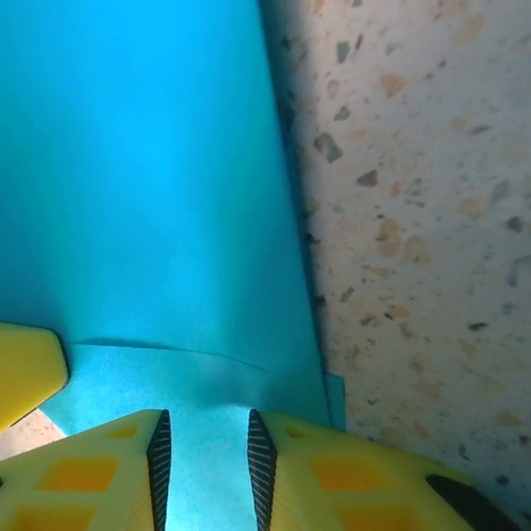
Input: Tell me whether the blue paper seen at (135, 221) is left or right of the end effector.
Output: Left.
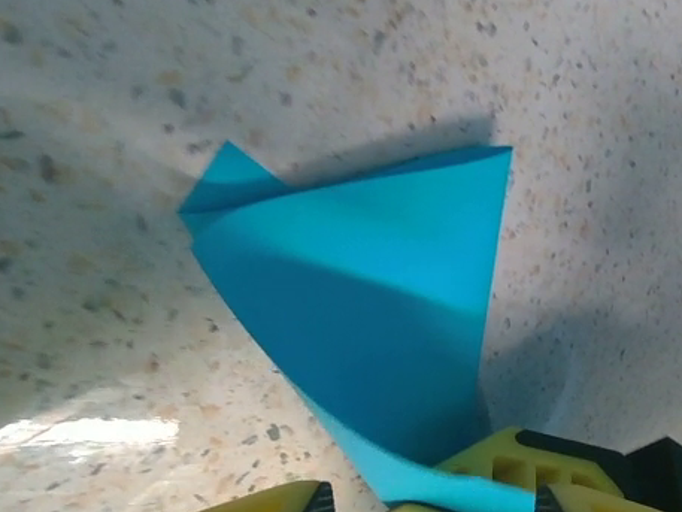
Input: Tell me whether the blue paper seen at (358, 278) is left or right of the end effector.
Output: Left.
